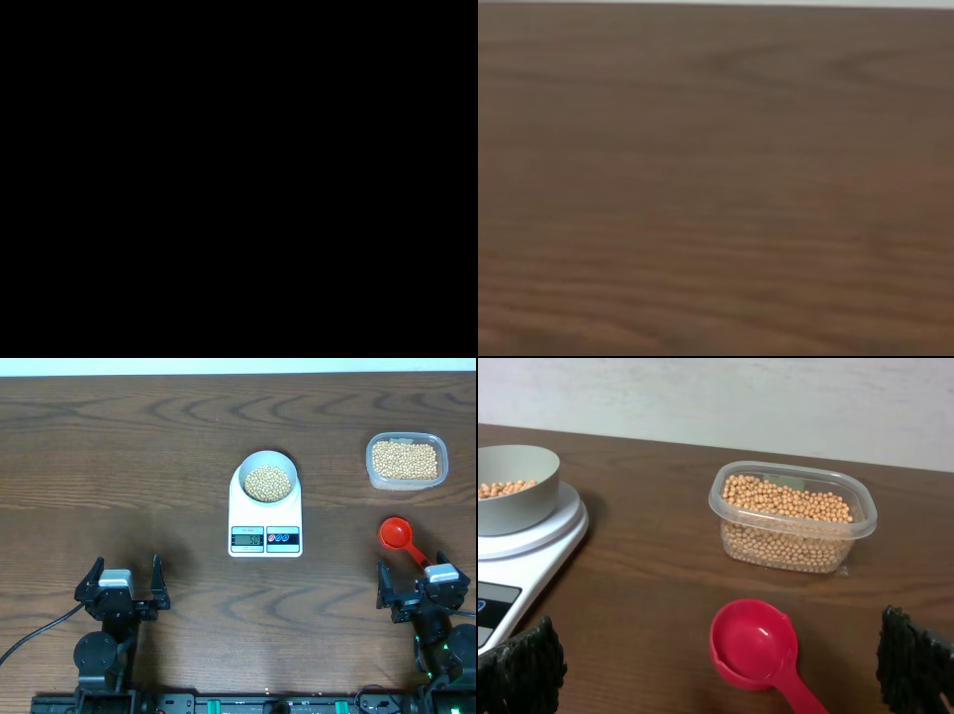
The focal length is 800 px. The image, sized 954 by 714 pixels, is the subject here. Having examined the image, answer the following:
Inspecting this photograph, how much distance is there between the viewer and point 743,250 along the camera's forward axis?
374 millimetres

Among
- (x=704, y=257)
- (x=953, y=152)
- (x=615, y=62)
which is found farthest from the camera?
(x=615, y=62)

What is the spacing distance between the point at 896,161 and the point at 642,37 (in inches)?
8.57

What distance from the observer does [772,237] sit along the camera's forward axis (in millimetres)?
380

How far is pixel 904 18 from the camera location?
585mm

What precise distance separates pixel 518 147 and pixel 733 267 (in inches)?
6.14

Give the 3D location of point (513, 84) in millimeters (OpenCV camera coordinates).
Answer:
(-128, -60, 507)

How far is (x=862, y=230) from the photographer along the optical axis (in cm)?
38.3

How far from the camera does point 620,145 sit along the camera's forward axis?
44.9 cm

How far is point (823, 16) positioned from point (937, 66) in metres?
0.108

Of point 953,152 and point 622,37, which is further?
point 622,37

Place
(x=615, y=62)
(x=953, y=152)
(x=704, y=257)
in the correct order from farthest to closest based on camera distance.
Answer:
1. (x=615, y=62)
2. (x=953, y=152)
3. (x=704, y=257)

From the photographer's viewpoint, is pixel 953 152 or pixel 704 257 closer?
pixel 704 257

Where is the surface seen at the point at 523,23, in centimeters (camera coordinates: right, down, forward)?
(-14.1, -11.5, 58.5)

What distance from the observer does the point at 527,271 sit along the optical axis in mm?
363

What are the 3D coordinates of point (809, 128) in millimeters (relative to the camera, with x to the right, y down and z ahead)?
(54, -30, 462)

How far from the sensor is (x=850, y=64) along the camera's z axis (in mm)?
526

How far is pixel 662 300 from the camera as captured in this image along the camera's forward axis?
1.134ft

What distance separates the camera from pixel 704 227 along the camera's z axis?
386 millimetres

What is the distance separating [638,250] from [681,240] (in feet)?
0.070

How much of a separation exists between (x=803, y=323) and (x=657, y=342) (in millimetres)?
61

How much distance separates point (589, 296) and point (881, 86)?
246 mm
